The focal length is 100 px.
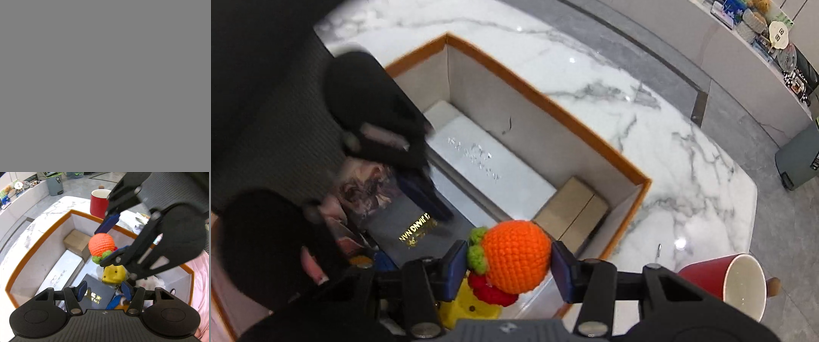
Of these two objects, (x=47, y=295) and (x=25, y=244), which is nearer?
(x=47, y=295)

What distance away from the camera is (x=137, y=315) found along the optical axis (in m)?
0.06

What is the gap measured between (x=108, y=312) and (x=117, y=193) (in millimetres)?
177

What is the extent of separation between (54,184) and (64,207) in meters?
1.13

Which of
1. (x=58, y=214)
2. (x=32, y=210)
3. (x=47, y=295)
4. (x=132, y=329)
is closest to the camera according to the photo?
(x=132, y=329)

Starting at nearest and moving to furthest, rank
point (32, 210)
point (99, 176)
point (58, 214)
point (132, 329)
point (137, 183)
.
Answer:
point (132, 329) < point (137, 183) < point (58, 214) < point (32, 210) < point (99, 176)

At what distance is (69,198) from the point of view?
1.351 feet

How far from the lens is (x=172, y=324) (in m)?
0.04

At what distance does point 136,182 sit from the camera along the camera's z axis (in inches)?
4.28

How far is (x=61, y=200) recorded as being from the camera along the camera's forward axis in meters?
0.40

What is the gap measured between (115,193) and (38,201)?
1532 mm

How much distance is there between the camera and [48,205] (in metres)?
0.97

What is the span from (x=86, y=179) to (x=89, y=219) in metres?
1.91

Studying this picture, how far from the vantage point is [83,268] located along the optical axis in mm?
244

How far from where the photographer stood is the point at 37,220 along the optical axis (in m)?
0.32

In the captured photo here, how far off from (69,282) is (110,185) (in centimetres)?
170.3

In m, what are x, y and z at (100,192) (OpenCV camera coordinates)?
(-0.016, -0.241, 0.292)

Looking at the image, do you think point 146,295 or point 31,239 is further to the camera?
point 31,239

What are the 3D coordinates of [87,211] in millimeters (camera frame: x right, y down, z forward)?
(-71, -198, 361)

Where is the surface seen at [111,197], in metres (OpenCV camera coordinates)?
(0.011, -0.118, 0.157)

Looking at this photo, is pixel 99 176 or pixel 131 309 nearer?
pixel 131 309

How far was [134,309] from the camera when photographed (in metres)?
0.06

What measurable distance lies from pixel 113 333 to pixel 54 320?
0.119 feet
